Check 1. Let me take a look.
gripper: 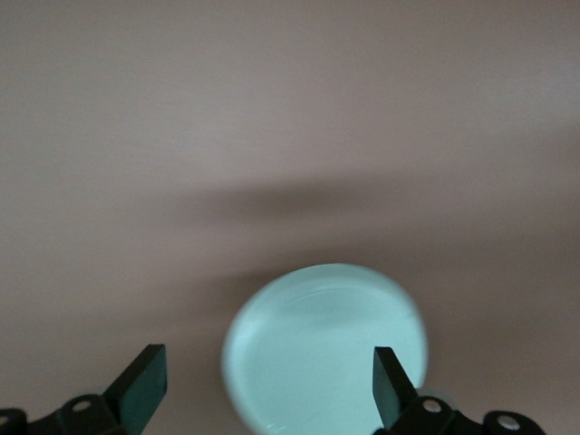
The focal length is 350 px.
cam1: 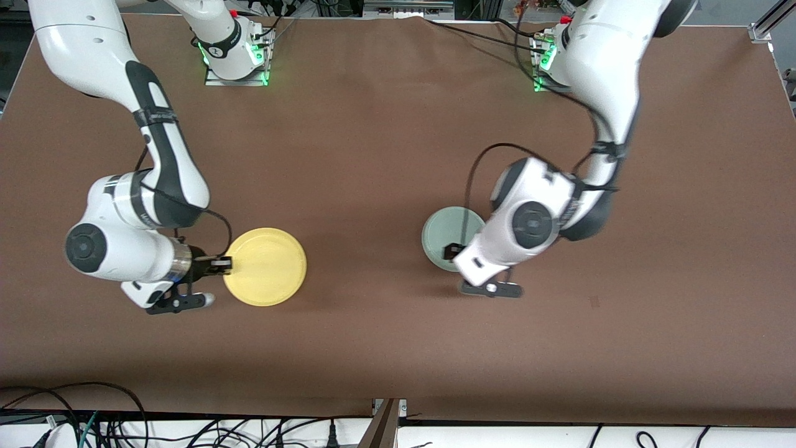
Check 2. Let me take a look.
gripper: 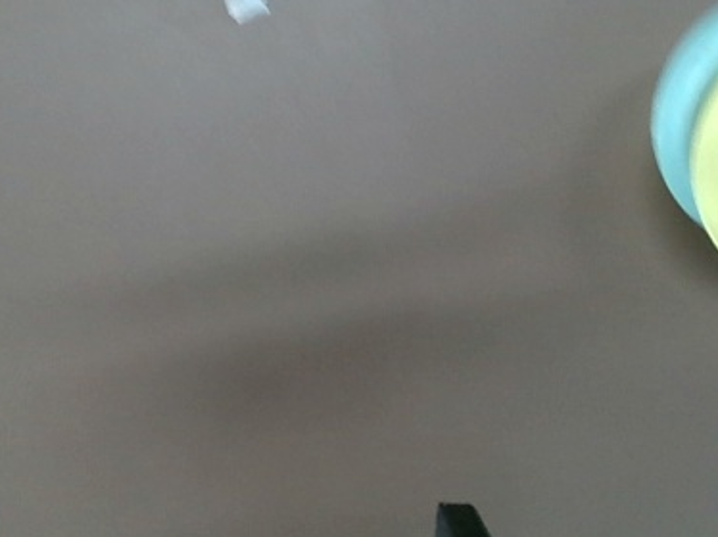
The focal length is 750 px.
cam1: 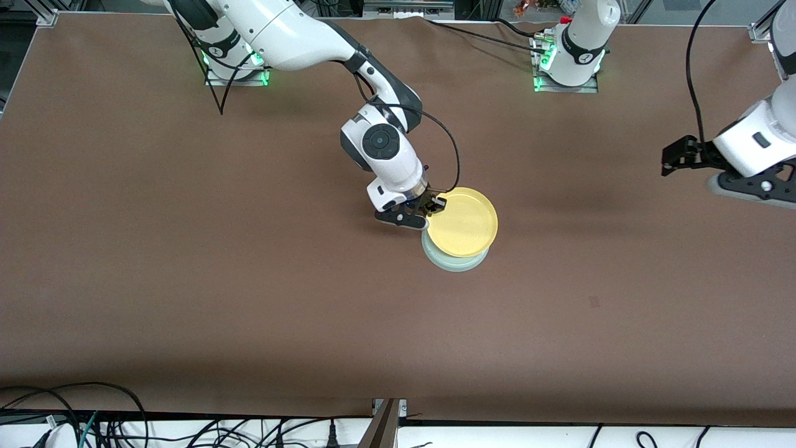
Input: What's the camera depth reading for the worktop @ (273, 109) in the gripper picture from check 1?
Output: Approximately 27.2 centimetres.
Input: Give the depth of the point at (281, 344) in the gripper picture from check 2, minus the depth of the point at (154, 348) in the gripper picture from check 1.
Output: 41.5 centimetres.
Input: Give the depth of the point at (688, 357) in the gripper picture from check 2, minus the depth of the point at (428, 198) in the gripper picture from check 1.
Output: 28.2 centimetres.
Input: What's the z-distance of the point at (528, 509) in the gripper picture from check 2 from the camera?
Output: Approximately 59.6 centimetres.
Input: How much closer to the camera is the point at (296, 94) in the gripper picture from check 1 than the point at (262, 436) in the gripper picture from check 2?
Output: 29.8 centimetres.
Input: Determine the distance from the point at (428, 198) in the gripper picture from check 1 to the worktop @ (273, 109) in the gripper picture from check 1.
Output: Approximately 15.2 centimetres.
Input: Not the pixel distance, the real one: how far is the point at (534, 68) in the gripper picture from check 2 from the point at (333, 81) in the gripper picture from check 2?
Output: Approximately 14.0 centimetres.
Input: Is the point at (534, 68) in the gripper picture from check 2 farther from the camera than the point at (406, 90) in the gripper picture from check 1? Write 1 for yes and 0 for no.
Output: 1
